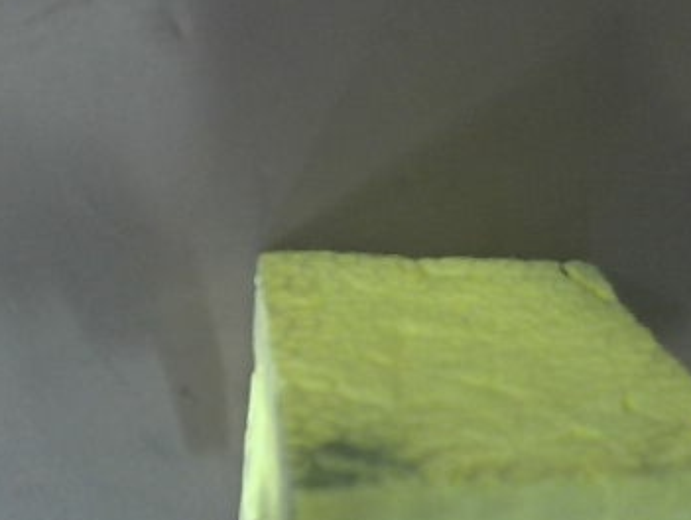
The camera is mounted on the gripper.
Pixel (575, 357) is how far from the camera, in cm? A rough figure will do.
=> 13 cm
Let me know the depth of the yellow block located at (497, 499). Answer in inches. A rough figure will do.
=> 4 in
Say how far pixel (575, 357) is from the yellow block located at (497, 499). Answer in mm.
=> 33 mm
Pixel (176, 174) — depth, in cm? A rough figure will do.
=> 14 cm
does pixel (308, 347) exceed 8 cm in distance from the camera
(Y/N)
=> Y
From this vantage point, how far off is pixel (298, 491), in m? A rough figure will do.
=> 0.10 m
